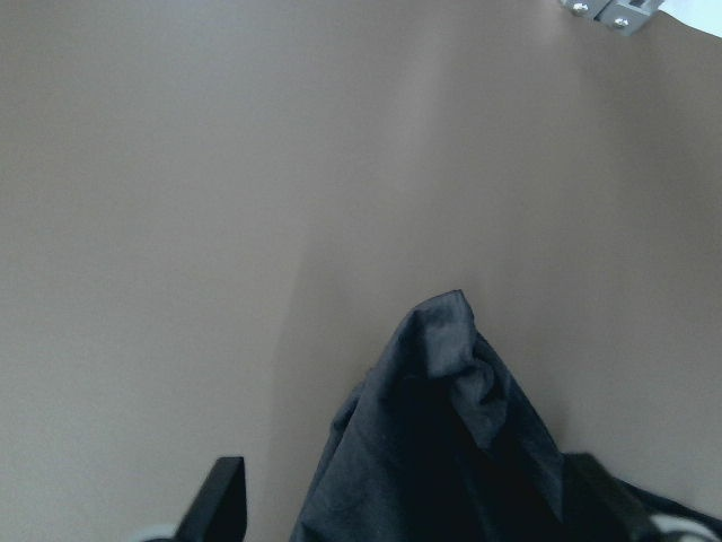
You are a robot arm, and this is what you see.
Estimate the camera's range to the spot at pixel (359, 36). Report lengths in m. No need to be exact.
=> Approximately 0.38 meters.
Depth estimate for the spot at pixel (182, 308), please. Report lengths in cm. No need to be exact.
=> Depth: 30 centimeters.
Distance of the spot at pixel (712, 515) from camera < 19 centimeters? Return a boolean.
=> false
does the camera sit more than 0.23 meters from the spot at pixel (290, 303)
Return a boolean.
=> true
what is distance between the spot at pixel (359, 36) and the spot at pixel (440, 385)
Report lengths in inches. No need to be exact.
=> About 10 inches apart.
